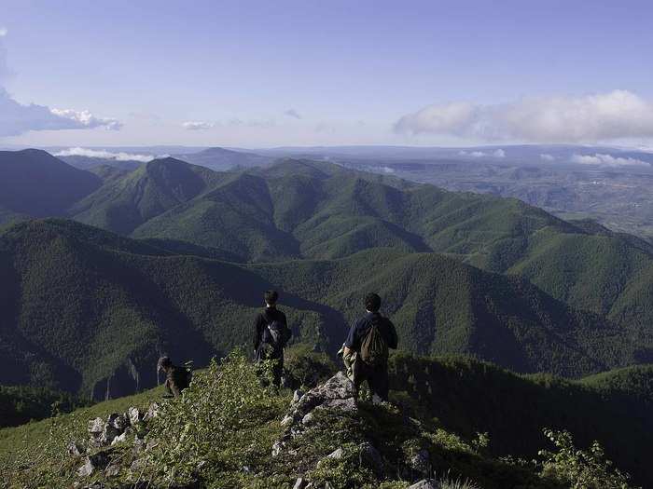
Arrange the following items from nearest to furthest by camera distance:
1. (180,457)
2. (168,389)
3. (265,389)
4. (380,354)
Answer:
(180,457) < (265,389) < (380,354) < (168,389)

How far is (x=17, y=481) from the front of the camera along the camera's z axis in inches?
634

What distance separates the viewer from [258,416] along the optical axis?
15.5 m

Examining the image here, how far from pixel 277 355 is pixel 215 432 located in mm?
8997

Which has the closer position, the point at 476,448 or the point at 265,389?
the point at 265,389

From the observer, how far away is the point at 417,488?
10281 millimetres

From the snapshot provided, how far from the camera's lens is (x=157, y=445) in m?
10.3

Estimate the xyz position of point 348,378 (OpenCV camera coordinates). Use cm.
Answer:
(78, 478, 1739)

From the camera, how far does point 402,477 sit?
40.0 ft

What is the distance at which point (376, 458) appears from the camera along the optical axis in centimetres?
1213

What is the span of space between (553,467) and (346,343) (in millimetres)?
7718

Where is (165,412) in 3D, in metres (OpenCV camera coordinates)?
(-3.55, 3.70, 10.78)

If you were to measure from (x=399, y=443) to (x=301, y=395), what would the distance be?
449 centimetres

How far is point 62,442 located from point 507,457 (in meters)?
14.4

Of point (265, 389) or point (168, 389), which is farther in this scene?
point (168, 389)

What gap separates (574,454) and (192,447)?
39.5ft

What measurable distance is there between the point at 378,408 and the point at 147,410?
41.5ft

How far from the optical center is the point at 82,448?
1825 cm

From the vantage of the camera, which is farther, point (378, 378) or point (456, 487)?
point (378, 378)

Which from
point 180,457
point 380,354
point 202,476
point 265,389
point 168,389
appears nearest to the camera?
point 180,457

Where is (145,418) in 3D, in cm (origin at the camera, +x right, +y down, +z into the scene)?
(-732, 704, 1972)

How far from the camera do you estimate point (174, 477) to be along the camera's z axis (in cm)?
1088

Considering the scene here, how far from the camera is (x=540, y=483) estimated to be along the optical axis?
1419cm
